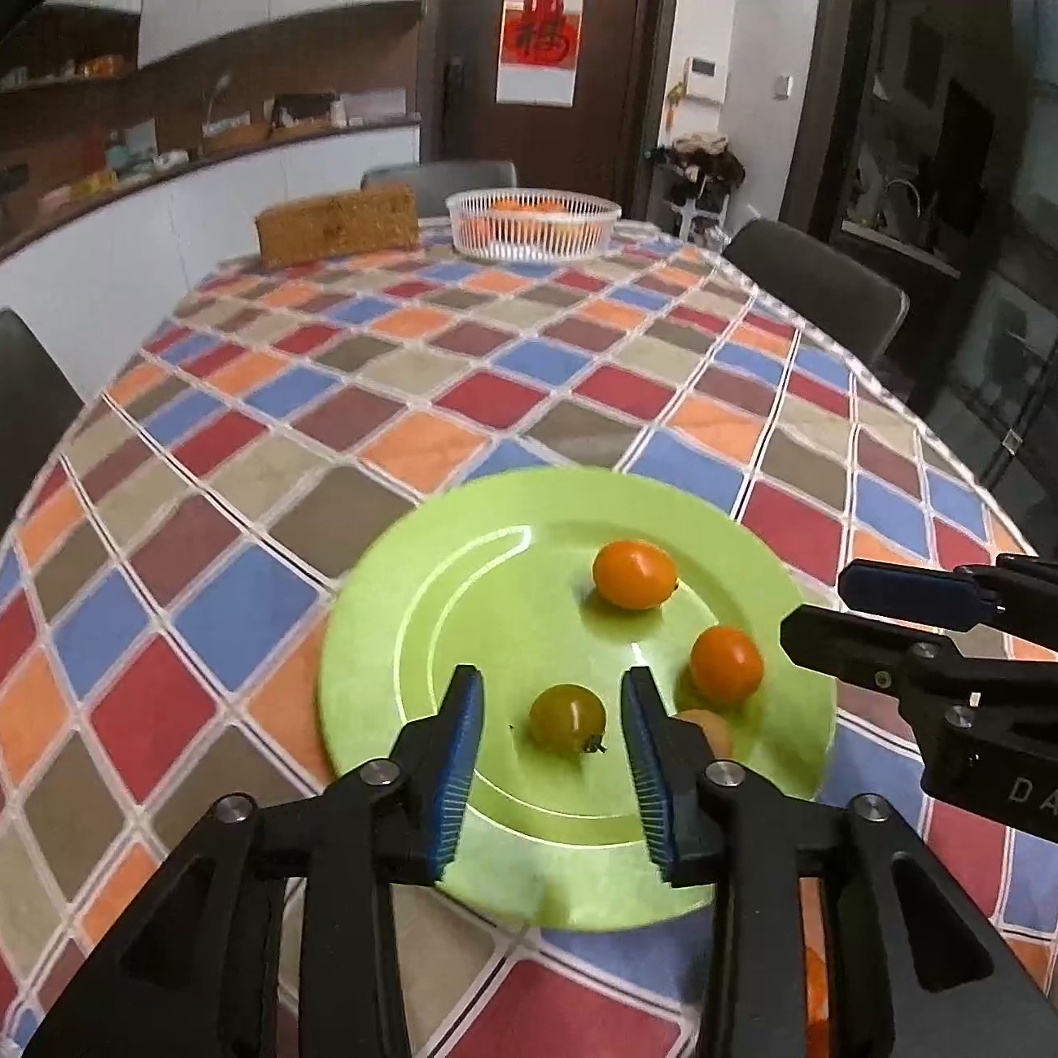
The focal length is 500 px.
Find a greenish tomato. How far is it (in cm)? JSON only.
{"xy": [567, 718], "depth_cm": 17.1}
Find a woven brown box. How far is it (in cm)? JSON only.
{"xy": [337, 224], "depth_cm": 57.7}
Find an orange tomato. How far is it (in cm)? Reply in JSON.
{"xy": [726, 663], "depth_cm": 18.7}
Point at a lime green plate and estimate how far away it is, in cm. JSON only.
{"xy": [411, 651], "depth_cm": 20.1}
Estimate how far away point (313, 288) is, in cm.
52.3
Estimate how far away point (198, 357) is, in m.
0.402
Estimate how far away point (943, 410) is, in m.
1.071
